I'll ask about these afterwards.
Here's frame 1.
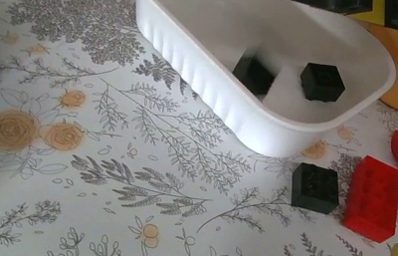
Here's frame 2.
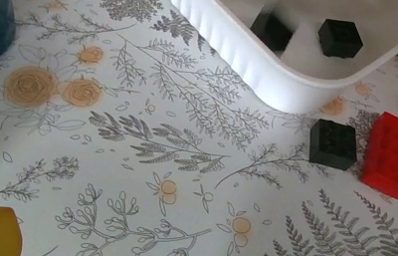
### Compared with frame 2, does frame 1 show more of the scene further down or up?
up

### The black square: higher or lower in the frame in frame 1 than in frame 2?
lower

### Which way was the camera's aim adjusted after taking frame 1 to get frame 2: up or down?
down

